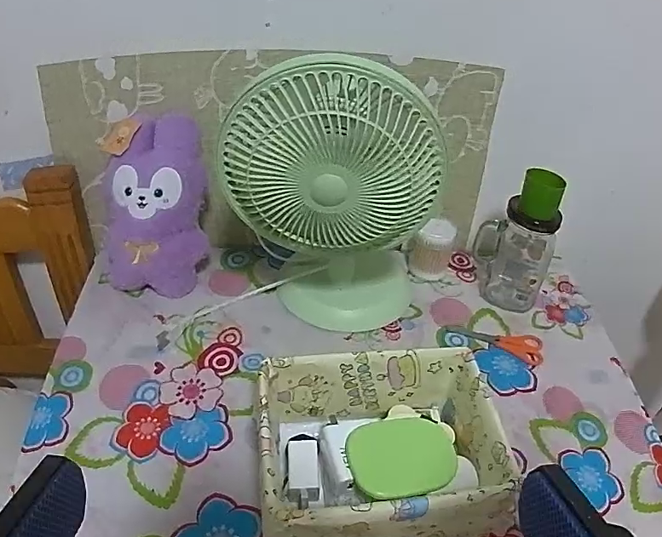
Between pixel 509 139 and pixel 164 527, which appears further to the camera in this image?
pixel 509 139

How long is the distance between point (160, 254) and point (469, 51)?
46.1 cm

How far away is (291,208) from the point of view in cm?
48.5

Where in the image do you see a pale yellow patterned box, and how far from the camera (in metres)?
[382, 523], 0.344 metres

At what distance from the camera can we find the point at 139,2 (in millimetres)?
532

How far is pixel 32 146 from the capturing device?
2.031ft

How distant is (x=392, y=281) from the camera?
67.5 centimetres

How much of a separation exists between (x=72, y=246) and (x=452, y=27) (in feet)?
1.906

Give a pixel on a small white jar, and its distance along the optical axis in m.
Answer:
(432,248), 0.684 m

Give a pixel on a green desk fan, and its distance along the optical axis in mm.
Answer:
(334,192), 461 mm

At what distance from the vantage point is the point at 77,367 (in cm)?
54.4

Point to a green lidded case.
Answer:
[400,461]

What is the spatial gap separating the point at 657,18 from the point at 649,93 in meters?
0.118

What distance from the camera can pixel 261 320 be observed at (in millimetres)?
628

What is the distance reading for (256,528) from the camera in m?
0.414

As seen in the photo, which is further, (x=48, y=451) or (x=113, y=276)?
(x=113, y=276)

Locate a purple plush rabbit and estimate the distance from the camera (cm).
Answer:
[152, 209], 59.7 cm

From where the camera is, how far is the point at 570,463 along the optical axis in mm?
483

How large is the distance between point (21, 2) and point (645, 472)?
0.909 m

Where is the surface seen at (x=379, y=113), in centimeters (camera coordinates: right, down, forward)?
(4.1, -13.0, 42.5)

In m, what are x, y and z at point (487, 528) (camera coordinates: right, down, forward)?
(0.138, 0.219, 0.395)
